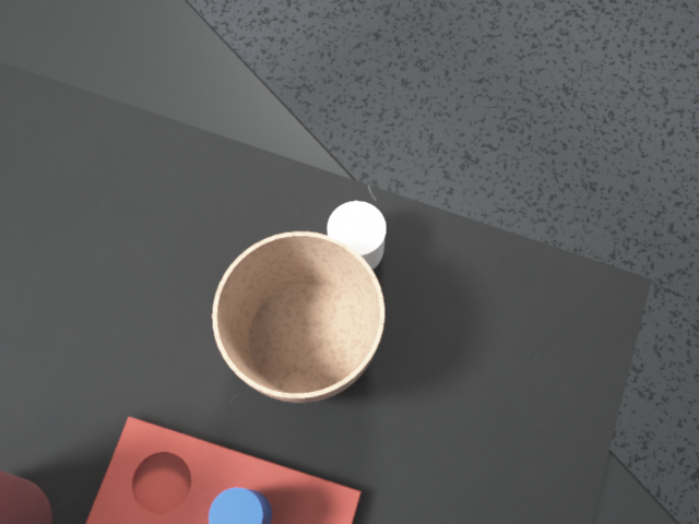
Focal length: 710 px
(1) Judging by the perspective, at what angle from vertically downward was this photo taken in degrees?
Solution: Roughly 19 deg
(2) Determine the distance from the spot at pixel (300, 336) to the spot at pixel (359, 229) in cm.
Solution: Roughly 6.7 cm
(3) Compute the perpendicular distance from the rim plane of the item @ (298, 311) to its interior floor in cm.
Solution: Roughly 5.4 cm
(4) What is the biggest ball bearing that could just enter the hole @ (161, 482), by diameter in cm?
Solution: Roughly 3.0 cm
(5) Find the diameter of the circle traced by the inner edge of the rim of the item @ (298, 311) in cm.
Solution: Roughly 7.7 cm
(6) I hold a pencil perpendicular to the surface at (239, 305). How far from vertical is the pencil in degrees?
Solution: Roughly 81 deg
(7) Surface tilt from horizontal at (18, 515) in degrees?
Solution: Roughly 84 deg
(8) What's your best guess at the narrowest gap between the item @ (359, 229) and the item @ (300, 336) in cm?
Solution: Roughly 0.6 cm
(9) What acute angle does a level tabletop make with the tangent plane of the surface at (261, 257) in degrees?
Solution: Roughly 87 deg
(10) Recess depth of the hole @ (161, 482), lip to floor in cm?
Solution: Roughly 0.6 cm
